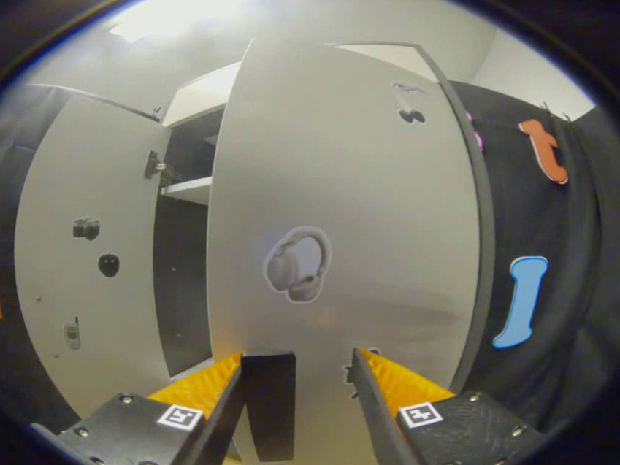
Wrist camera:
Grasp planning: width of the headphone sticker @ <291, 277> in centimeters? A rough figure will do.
~4 cm
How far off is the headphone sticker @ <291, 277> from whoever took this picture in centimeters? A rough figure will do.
~15 cm
